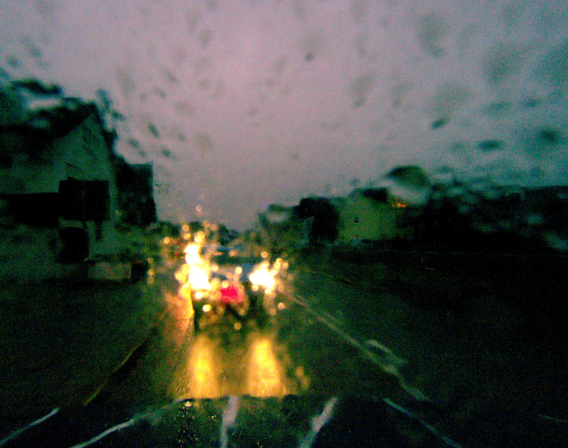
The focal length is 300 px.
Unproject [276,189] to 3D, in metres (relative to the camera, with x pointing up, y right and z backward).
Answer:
(6.88, -1.71, -62.28)

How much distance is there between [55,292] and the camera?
889cm

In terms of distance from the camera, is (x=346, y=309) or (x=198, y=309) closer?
(x=198, y=309)

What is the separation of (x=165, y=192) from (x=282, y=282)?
47.2 ft

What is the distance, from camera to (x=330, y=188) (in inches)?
2544

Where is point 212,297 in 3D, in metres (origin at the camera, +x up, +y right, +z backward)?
(-1.55, -1.49, -6.00)

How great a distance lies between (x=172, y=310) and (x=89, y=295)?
11.6 feet

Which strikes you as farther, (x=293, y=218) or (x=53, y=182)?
(x=293, y=218)

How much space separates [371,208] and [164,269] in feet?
108

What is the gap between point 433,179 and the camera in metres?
38.5

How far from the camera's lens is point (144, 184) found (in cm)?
3241

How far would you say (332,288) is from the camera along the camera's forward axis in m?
11.2

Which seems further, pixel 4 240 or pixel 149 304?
pixel 4 240

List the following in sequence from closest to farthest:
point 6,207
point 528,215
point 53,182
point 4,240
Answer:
point 4,240 < point 6,207 < point 53,182 < point 528,215

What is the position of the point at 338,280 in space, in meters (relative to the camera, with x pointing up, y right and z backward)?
(-2.48, 2.29, -13.22)

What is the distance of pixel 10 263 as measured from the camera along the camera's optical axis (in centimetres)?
942

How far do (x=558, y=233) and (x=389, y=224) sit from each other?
704 inches

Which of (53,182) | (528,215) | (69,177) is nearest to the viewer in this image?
(53,182)

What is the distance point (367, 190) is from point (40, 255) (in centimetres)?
4252

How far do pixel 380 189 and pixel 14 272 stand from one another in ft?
147

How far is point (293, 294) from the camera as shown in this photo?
31.3ft

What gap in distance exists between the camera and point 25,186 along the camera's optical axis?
12.4 m

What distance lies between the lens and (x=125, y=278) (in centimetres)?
1052
